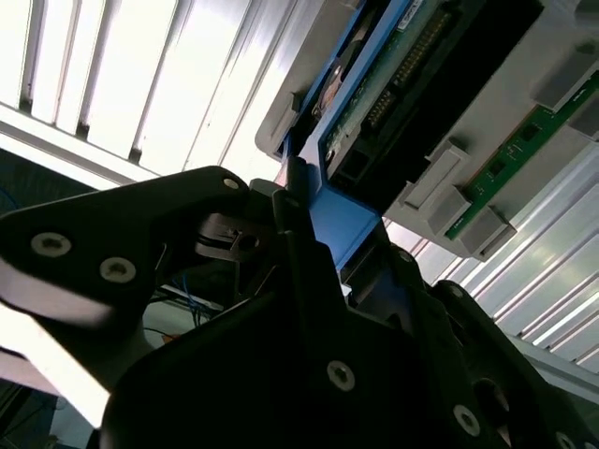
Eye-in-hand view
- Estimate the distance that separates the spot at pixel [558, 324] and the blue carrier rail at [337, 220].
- roughly 35.6 cm
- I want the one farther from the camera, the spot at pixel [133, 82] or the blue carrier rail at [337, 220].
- My answer is the spot at pixel [133, 82].
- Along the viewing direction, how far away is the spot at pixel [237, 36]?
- Roughly 23.5 cm from the viewpoint.
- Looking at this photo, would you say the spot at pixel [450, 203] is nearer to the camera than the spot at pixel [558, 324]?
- yep
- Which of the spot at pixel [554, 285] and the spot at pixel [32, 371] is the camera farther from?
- The spot at pixel [554, 285] is further away.
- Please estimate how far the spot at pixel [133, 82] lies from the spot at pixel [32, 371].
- Straight line: 22.7 cm.
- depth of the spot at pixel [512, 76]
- Depth: 23.5 cm.
